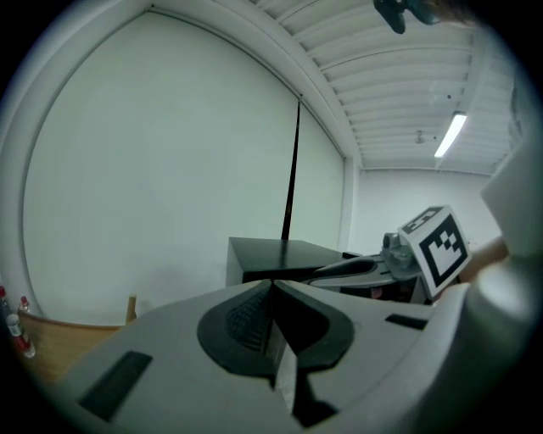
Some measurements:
The surface at (361, 155) lies at roughly 266cm from the camera.
The distance from the camera to the surface at (297, 126) comes out to 118cm.
The camera sees the surface at (199, 220) at a depth of 65cm.
Judging by eye, the surface at (367, 153) is 249cm from the camera.
The camera sees the surface at (221, 197) at a depth of 73cm.
